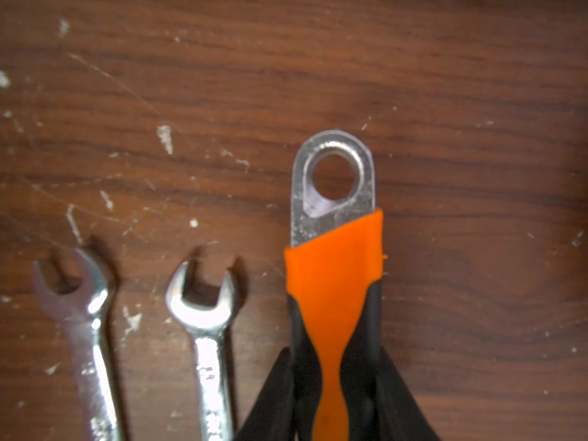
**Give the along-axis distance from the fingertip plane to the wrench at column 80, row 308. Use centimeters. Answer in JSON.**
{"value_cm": 0.7}

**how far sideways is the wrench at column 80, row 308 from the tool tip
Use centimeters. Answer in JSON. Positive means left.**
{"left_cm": 9.1}

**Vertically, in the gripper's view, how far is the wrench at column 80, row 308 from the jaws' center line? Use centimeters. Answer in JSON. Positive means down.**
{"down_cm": -1.8}

